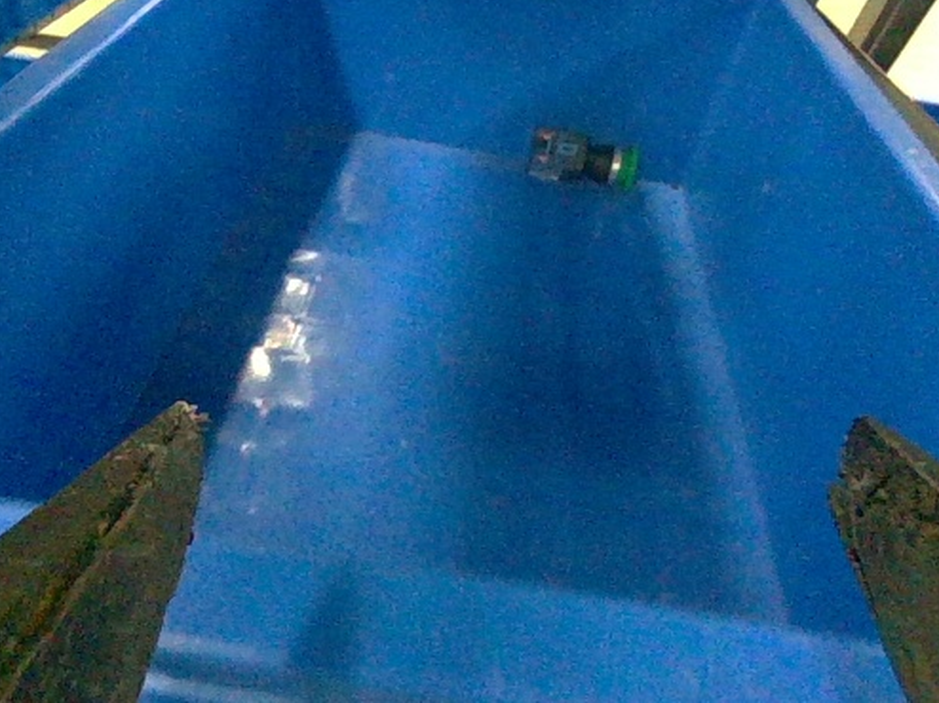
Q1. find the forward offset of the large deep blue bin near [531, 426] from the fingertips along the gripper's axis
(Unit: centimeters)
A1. 22.6cm

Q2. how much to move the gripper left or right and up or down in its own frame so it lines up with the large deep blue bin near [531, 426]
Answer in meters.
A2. Right: 0.030m; down: 0.205m

